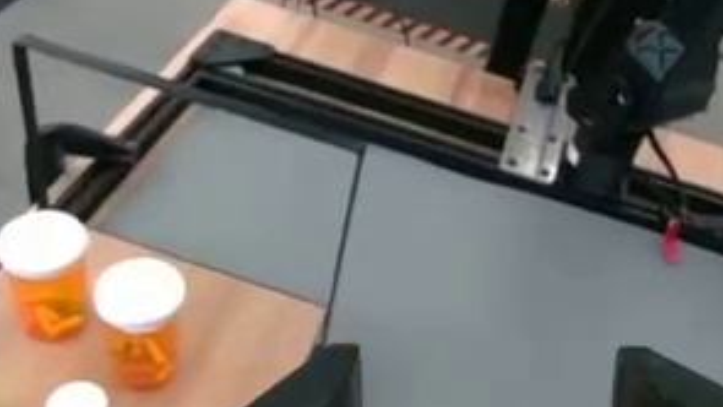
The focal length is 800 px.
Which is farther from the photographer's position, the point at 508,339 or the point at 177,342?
the point at 508,339

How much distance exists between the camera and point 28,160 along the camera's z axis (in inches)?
24.11

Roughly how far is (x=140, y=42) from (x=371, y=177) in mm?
1632

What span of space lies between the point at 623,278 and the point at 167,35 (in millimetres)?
1795

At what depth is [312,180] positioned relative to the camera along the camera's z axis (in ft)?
2.207

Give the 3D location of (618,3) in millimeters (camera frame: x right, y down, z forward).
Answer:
(232, -180, 707)

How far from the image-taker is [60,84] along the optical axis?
1959mm

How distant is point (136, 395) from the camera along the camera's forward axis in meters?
0.449

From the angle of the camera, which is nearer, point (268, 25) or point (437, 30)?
point (268, 25)

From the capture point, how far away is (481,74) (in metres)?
0.811

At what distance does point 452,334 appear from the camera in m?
0.573

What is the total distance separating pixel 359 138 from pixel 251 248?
0.164 m

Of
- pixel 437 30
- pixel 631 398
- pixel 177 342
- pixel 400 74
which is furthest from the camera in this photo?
pixel 437 30

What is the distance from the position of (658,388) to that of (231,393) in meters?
0.397

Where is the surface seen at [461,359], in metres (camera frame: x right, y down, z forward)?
(0.072, 0.111, 0.557)

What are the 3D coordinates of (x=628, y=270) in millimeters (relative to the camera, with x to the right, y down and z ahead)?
(224, 57, 649)

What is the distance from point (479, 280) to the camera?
2.024ft

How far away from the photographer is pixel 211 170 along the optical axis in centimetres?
66.1

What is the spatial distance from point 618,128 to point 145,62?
5.539 ft

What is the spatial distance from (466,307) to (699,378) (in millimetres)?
508

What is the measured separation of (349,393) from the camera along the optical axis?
9.2 cm

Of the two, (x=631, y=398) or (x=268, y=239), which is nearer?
(x=631, y=398)

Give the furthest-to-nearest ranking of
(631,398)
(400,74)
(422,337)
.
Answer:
(400,74) → (422,337) → (631,398)
